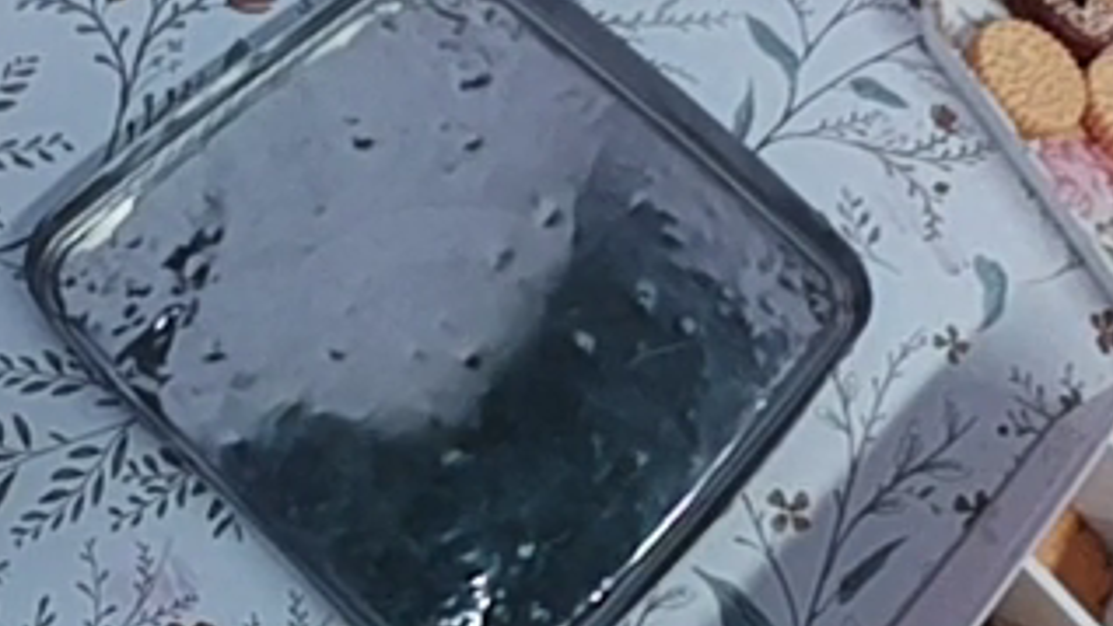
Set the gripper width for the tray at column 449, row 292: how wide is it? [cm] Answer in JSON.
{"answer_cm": 19.5}

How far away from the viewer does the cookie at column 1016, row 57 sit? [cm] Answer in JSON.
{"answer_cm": 38.5}

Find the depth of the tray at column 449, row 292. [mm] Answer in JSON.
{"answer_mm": 330}

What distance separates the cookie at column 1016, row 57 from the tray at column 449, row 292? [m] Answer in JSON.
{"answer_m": 0.227}

